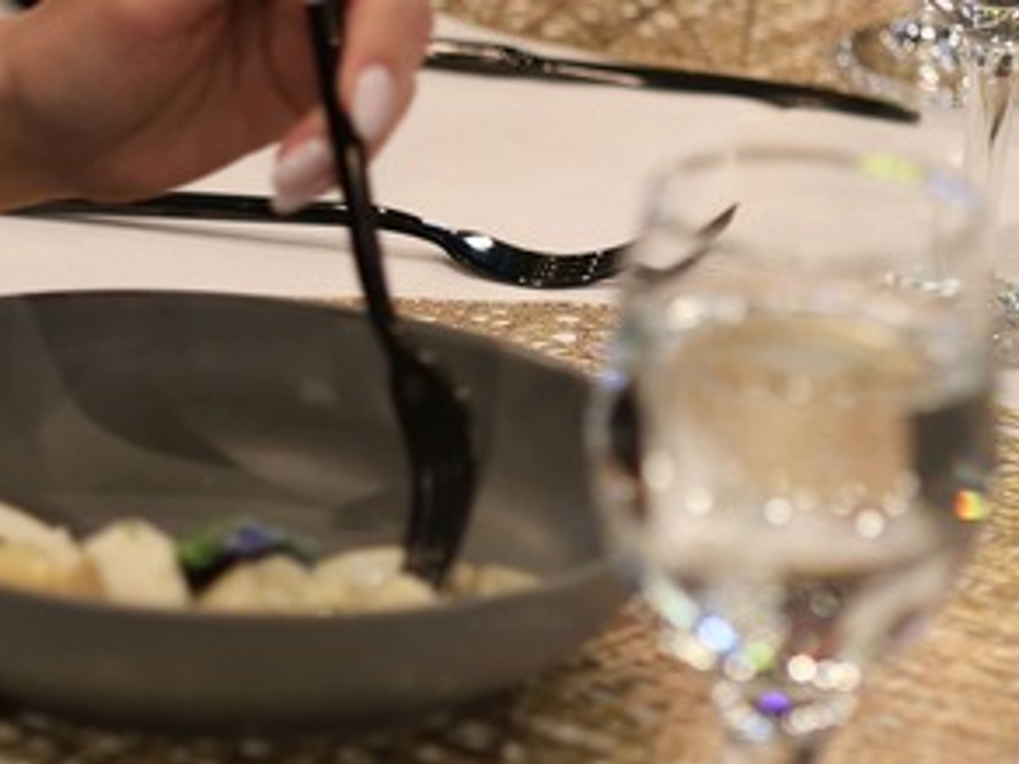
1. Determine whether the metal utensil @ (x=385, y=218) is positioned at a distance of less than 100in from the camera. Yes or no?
Yes.
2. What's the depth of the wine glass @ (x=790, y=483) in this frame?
Looks like 43.8in.
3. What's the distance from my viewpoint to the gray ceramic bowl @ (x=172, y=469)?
About 53.2in from the camera.
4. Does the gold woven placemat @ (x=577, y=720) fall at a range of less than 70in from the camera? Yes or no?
Yes.
